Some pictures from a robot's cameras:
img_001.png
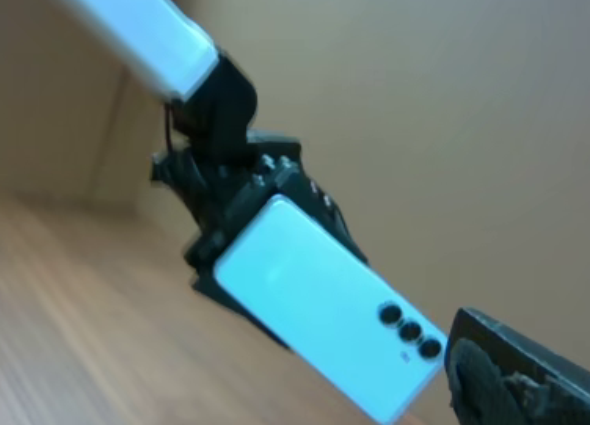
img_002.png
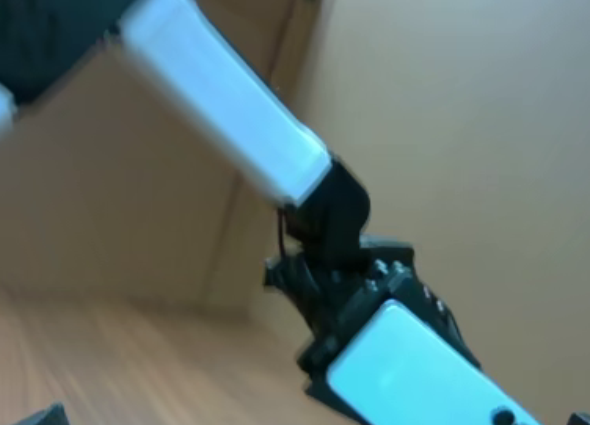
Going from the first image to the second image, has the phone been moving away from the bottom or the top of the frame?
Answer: the top
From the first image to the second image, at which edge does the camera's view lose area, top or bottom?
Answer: bottom
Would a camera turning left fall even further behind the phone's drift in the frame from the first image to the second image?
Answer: yes
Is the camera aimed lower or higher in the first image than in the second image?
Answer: lower
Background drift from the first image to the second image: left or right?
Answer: right
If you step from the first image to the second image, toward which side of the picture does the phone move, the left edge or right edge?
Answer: right edge
